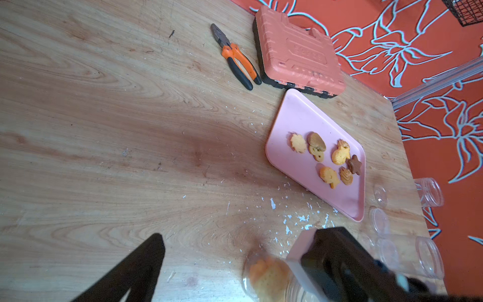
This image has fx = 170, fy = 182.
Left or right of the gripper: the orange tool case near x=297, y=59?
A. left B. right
B.
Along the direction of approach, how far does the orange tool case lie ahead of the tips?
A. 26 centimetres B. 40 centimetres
B.
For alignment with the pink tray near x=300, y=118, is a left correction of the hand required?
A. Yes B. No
B.
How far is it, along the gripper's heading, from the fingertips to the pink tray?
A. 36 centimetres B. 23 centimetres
A.
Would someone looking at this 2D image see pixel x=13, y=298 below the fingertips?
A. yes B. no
A.
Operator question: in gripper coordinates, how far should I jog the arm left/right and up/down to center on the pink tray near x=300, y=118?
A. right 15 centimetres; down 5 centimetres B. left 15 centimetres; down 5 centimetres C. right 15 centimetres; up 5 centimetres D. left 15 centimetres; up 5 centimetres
A.
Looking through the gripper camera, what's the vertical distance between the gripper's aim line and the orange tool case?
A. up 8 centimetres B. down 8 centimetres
A.
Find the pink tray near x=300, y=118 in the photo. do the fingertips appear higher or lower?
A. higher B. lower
B.
